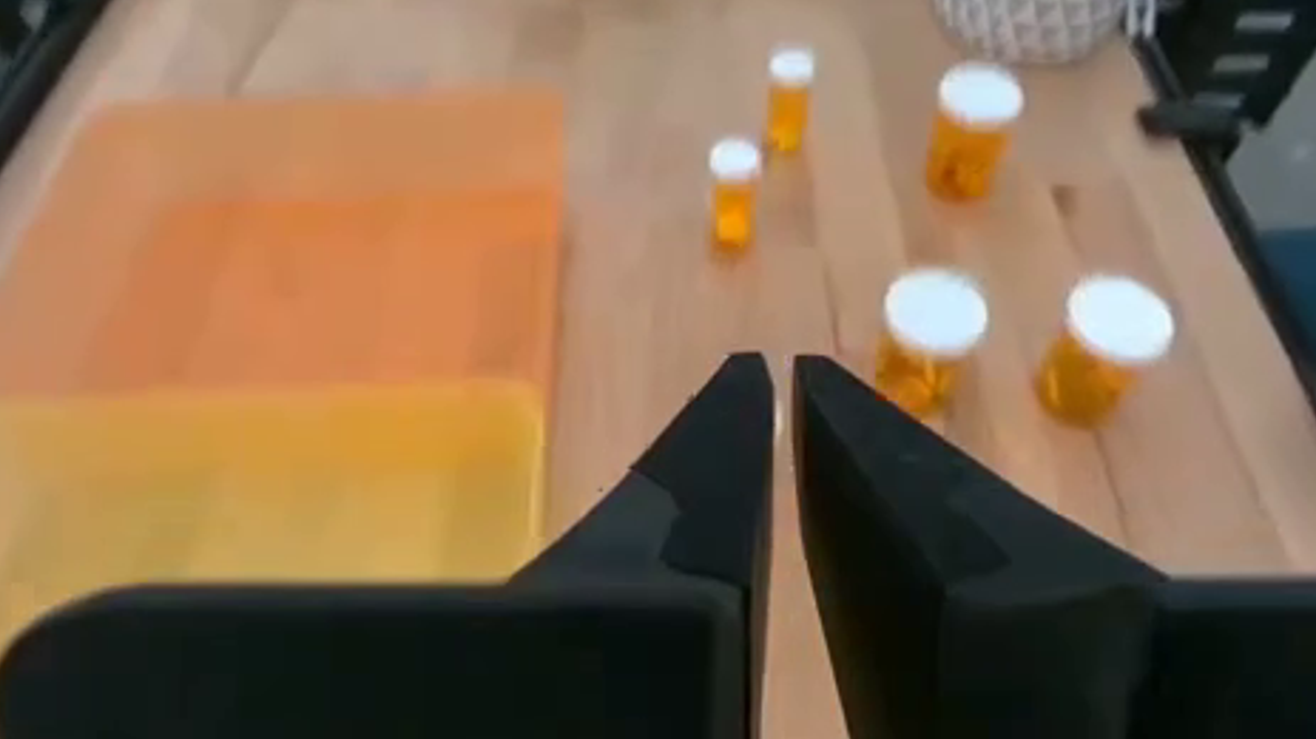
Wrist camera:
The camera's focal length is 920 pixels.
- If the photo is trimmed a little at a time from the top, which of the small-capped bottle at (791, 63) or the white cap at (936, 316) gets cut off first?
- The small-capped bottle
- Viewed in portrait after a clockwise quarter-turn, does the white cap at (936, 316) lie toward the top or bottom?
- Bottom
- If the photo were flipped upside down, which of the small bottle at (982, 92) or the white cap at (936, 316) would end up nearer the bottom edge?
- The small bottle
